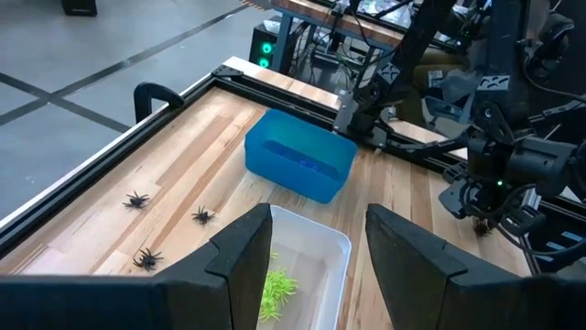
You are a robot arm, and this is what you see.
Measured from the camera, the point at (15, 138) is 1521 millimeters away.
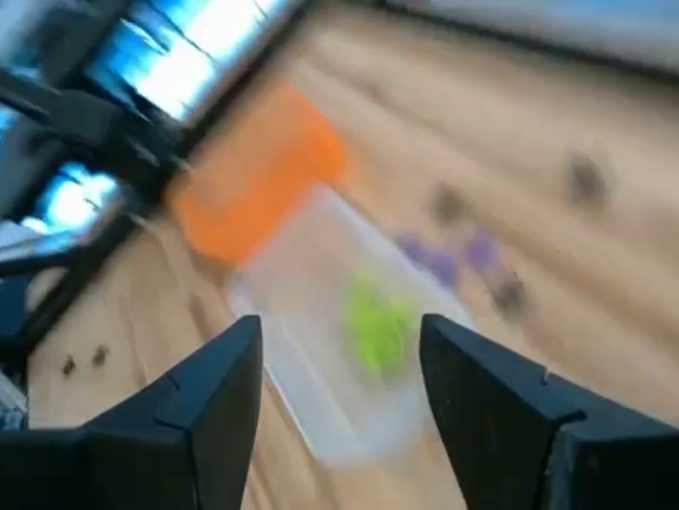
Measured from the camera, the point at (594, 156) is 328 millimeters away.
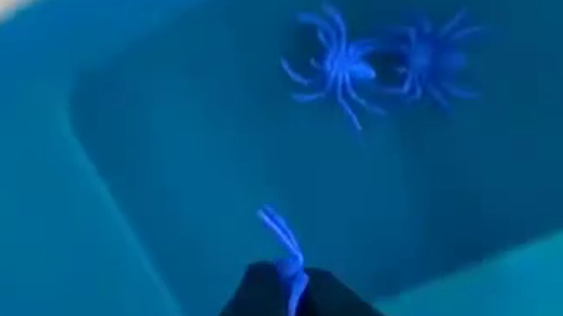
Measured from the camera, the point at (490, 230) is 172 millimeters away.
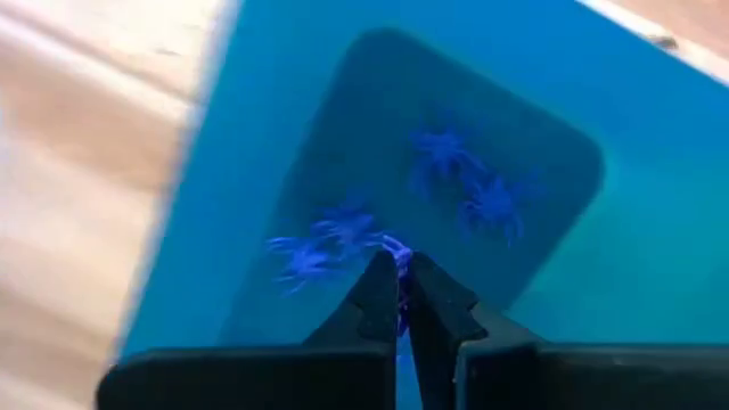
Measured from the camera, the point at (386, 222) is 145 millimeters away.
